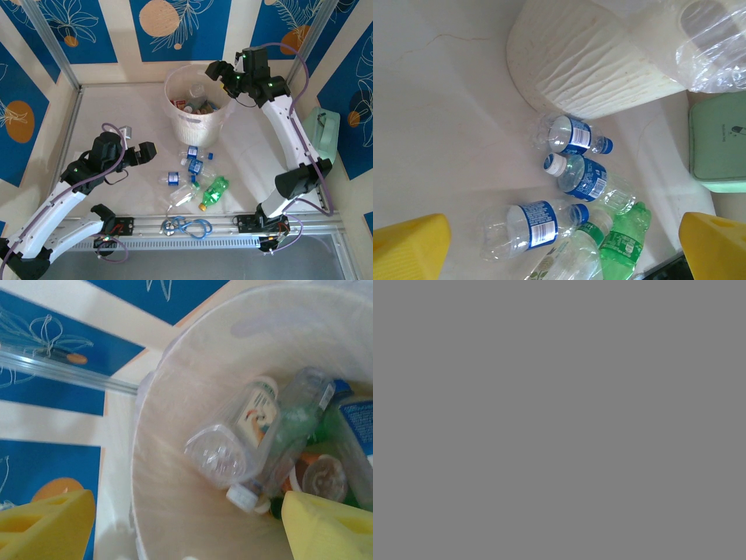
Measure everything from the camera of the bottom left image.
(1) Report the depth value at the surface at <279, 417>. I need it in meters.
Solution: 0.253 meters
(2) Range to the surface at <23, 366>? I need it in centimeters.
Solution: 67.7 centimeters
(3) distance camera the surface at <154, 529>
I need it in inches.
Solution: 9.6 inches
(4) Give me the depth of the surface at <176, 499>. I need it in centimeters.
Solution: 28.2 centimeters
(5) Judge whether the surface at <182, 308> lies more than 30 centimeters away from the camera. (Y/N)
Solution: Y
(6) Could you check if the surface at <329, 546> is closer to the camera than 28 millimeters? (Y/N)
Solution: N
